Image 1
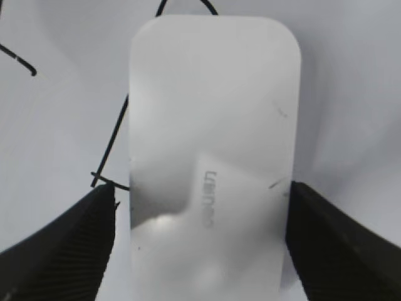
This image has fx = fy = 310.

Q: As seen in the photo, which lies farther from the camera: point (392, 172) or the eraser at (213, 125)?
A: point (392, 172)
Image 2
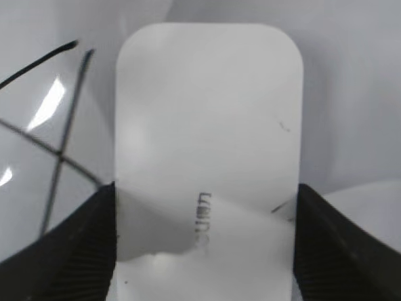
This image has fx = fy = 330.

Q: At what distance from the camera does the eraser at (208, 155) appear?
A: 4.2 in
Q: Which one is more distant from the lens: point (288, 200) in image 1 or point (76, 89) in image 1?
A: point (76, 89) in image 1
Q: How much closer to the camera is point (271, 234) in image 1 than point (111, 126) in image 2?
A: 0.8 in
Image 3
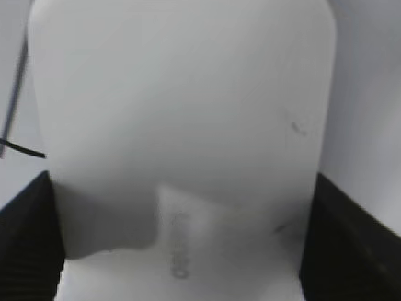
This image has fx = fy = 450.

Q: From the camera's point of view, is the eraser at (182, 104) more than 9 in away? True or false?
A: false
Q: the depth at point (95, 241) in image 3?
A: 4.4 in
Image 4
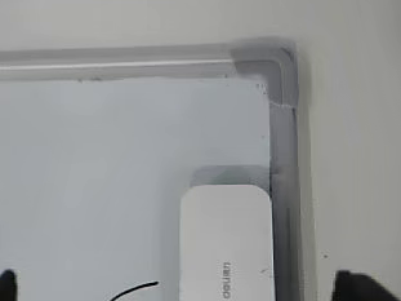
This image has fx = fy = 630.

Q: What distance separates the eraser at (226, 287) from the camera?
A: 15.9 in
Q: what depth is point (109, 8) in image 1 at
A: 5.3 in
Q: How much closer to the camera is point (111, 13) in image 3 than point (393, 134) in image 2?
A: 1.4 in
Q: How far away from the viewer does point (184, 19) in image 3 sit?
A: 3.4 in
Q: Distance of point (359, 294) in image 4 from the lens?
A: 4.2 in
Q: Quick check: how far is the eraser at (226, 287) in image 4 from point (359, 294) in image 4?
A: 11.9 in
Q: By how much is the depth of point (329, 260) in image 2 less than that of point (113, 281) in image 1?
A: 3.4 in
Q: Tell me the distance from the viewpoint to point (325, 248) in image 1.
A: 3.5 in
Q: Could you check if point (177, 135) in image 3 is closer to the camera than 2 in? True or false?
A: false
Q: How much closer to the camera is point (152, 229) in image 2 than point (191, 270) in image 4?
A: 11.6 in
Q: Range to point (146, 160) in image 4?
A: 18.2 in
